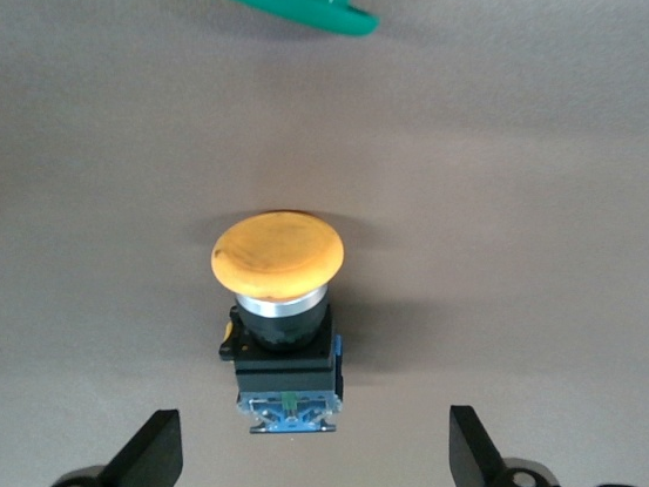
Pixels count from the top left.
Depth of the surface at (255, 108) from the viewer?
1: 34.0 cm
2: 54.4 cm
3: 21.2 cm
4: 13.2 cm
4
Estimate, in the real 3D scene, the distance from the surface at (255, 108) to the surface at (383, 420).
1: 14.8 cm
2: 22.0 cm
1
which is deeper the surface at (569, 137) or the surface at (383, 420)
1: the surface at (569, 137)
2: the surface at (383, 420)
2
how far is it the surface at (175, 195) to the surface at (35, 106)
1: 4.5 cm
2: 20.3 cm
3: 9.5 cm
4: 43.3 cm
1
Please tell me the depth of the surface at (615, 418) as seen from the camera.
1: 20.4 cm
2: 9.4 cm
1
